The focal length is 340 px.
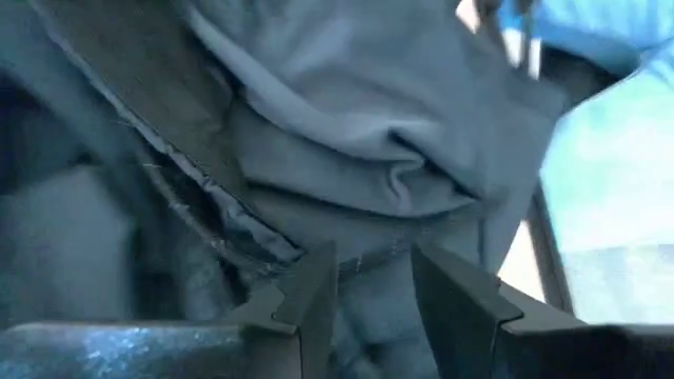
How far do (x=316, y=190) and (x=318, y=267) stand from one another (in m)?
0.10

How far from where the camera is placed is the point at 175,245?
15.0 centimetres

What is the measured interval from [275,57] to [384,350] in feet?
0.54

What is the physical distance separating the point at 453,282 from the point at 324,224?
107 mm

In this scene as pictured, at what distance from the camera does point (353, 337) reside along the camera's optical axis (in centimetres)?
17.1

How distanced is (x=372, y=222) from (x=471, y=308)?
0.384 feet

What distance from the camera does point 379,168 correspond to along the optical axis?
18.8cm

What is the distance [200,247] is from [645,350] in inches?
5.92

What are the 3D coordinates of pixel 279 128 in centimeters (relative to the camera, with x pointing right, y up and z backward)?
(-3.2, 3.3, -17.9)

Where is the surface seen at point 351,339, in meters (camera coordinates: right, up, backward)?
(0.006, -0.074, -0.171)

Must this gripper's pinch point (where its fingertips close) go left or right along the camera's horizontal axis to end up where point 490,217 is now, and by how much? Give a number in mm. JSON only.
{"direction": "right", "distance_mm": 79}

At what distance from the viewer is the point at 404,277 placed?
0.18 m

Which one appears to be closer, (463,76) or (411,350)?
(411,350)

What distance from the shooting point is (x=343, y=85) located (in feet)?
0.63

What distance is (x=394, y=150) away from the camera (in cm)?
18.8

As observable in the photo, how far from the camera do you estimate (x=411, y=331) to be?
177mm

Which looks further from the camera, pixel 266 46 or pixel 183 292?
pixel 266 46

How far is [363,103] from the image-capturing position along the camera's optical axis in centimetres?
19.3

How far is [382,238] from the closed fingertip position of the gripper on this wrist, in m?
0.07

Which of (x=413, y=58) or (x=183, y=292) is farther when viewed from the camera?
(x=413, y=58)

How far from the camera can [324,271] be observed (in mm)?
77

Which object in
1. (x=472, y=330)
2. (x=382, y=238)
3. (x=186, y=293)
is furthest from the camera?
(x=382, y=238)

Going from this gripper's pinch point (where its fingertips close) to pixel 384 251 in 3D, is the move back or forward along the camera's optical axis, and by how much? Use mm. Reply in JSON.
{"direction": "forward", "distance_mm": 71}

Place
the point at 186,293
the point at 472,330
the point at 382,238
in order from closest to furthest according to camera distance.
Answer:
1. the point at 472,330
2. the point at 186,293
3. the point at 382,238

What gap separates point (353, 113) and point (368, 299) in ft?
0.33

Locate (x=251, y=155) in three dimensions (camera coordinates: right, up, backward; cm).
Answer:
(-4.4, 1.9, -17.1)

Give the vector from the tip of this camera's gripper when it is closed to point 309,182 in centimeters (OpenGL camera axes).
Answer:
(-2.6, 2.4, -6.6)
